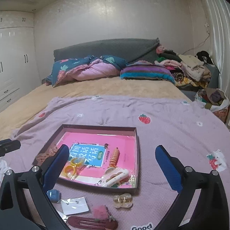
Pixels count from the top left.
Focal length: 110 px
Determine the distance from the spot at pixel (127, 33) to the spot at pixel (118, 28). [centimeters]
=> I get 20.6 cm.
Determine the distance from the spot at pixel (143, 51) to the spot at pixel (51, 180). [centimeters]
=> I get 213.1 cm.
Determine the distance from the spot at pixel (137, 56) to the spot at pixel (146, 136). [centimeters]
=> I get 182.0 cm.
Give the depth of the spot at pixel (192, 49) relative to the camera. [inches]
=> About 56.7 in from the camera.
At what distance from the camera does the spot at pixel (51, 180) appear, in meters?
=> Depth: 0.065 m.
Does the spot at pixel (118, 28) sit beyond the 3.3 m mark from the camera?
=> No.
